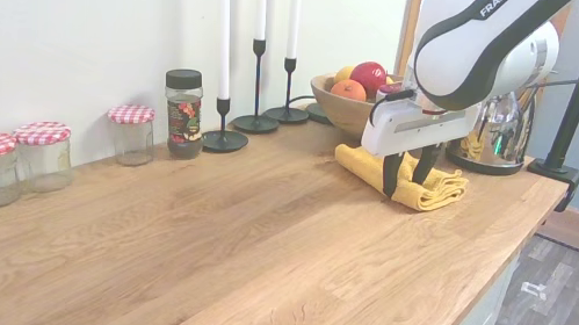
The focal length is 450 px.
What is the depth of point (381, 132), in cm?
64.0
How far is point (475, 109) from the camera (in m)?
0.696
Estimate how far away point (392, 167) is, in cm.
70.4
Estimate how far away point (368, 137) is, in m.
0.661
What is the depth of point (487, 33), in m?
0.449
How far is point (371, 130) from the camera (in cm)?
65.2
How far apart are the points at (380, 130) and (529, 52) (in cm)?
20.2
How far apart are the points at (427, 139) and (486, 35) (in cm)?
26.0
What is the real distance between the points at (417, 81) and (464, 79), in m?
0.059
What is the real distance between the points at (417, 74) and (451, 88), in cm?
4.7
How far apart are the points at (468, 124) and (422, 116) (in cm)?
10.8
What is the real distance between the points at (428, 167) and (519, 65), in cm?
27.5
